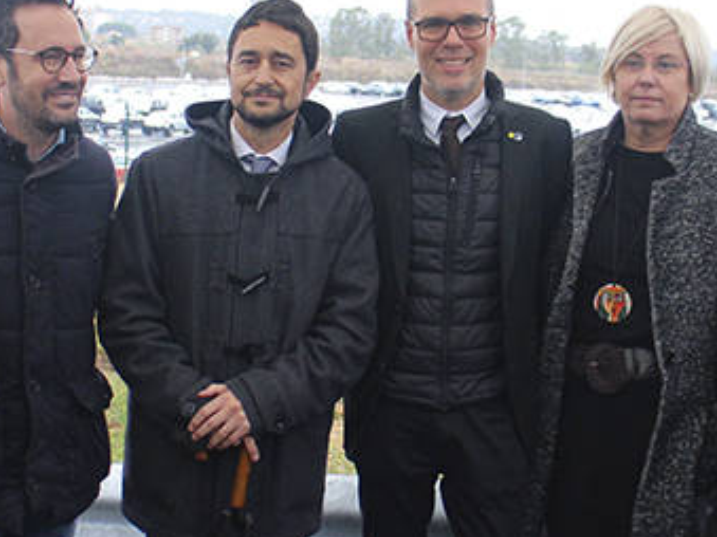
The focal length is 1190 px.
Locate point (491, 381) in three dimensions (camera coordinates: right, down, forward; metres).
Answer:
(0.35, 0.30, 3.09)

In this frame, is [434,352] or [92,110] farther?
[92,110]

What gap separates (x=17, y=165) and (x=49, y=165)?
75 millimetres

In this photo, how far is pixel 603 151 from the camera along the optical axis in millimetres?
3224

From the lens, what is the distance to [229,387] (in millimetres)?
2832

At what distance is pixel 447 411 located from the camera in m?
3.06

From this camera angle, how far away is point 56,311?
9.37ft

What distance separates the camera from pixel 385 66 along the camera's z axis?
12225 mm

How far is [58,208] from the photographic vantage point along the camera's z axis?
2.88 meters

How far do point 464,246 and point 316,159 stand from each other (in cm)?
44

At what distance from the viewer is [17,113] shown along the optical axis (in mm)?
2884

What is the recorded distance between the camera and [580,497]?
10.4ft

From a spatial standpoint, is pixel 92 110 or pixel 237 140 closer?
pixel 237 140

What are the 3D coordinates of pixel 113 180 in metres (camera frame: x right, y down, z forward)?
(-0.62, -0.22, 2.99)

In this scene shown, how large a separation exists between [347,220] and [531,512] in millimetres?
943

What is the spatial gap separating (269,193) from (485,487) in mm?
943

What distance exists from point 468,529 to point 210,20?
11.7 feet

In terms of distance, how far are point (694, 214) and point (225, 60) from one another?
50.5 inches

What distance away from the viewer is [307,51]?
3057 mm

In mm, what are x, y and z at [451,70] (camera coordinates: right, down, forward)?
(242, -514, 3145)
